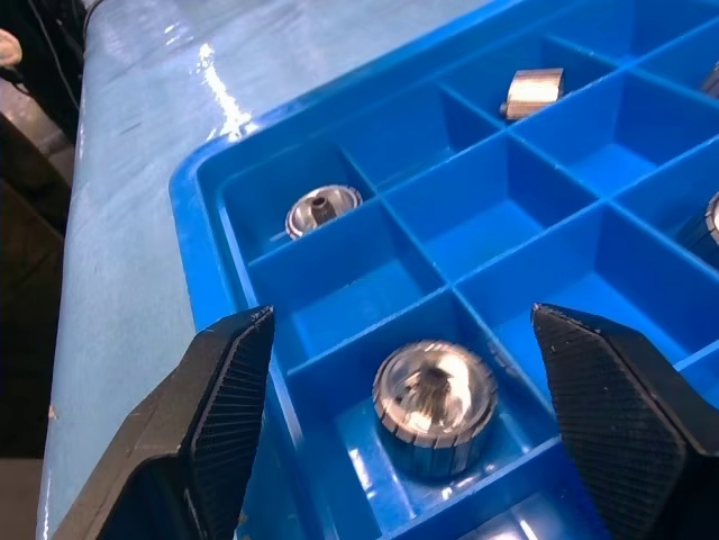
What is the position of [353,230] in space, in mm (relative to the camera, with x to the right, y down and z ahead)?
(0, -15, 170)

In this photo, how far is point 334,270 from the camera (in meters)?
0.179

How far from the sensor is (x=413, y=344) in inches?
5.31

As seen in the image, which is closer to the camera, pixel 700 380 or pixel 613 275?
pixel 700 380

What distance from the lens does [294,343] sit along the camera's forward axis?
0.173 m

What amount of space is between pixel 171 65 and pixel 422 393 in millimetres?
427

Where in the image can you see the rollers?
(435,403)

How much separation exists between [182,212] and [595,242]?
148mm

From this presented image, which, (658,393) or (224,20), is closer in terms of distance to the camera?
(658,393)

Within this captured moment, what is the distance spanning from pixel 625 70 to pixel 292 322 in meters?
0.165

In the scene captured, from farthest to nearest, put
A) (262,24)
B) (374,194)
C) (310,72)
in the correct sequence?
(262,24) > (310,72) > (374,194)

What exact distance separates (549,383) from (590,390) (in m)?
0.017

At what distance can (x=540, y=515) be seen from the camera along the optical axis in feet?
0.377

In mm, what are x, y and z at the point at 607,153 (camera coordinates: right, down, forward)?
(110, -51, 191)

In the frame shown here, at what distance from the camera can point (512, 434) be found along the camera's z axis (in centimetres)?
13.2

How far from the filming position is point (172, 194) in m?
0.178

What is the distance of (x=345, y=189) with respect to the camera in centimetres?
18.8

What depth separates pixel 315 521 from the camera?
94mm
